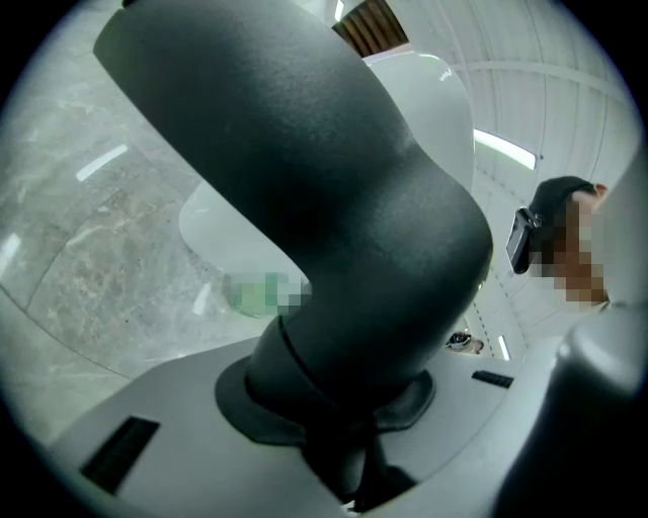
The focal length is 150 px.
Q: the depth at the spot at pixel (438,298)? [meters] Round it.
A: 0.07 m
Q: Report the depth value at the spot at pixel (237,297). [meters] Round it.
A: 0.38 m
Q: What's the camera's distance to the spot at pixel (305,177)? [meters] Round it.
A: 0.07 m
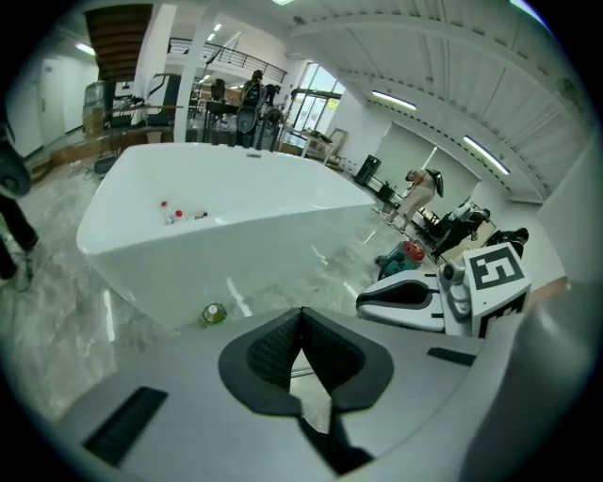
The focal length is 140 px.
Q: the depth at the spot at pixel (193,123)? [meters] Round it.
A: 2.08 m
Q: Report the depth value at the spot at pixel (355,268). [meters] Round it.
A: 1.31 m
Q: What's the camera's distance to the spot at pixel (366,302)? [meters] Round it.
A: 0.16 m
